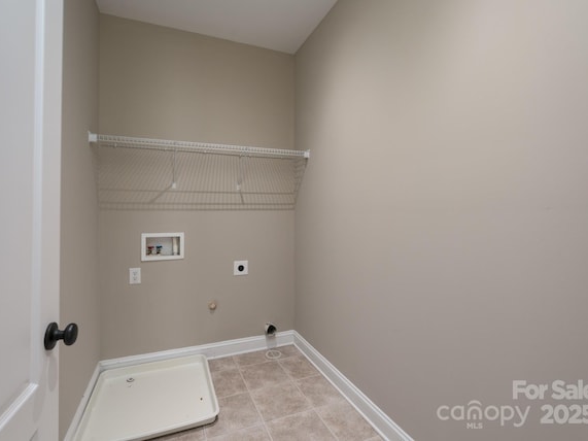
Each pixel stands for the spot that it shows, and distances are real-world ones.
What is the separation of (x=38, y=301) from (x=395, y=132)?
5.13ft

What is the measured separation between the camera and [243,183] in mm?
2465

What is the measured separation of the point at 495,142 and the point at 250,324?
2.23 meters

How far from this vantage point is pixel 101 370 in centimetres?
204

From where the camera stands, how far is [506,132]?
3.31 ft

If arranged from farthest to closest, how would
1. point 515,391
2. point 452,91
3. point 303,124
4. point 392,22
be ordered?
point 303,124 → point 392,22 → point 452,91 → point 515,391

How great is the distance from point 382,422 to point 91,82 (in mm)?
2757

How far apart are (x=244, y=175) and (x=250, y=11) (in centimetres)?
122

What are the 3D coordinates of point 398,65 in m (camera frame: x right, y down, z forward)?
(0.54, -0.81, 1.47)

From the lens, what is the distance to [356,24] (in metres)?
1.78

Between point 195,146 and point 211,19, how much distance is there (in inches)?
38.4

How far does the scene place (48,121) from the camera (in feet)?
2.33

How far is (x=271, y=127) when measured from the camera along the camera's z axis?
8.42 ft

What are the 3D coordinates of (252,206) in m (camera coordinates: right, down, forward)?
(-0.37, -0.12, 2.51)

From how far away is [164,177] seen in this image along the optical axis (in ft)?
7.28

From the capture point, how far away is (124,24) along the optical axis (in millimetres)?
2103

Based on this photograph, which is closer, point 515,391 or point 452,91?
point 515,391

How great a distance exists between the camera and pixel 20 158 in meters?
0.60

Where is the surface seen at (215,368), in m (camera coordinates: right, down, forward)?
(-0.63, 1.18, 2.22)

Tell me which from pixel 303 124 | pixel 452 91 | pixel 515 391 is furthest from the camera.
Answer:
pixel 303 124

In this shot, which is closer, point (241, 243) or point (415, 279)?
point (415, 279)

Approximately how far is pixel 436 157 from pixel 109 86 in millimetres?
2286

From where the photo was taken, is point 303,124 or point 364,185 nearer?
point 364,185
